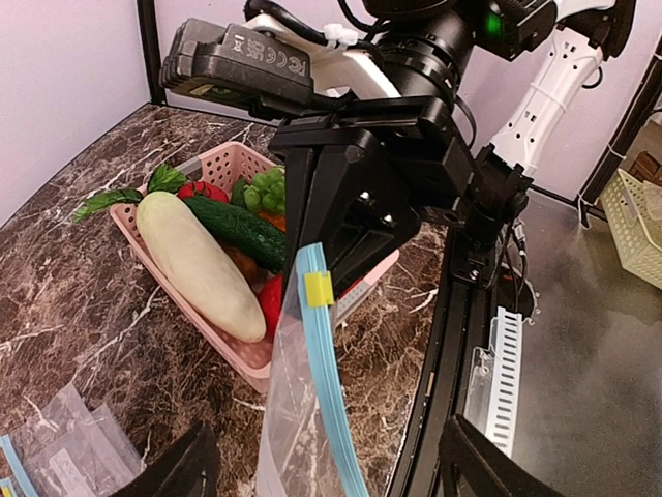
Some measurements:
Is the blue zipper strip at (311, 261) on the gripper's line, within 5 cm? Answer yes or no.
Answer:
yes
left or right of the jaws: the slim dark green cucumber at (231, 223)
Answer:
left
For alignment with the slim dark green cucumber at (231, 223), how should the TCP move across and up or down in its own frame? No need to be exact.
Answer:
left: 10 cm, down: 4 cm
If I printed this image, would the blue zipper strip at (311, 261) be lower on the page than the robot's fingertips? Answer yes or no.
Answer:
no
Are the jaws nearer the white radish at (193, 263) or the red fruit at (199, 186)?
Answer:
the white radish
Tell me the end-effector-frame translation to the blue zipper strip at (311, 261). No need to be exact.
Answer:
left: 1 cm, up: 2 cm, forward: 7 cm
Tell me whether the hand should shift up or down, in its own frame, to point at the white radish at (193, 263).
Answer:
down
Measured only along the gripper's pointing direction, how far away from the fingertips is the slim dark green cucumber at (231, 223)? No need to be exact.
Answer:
about 29 cm
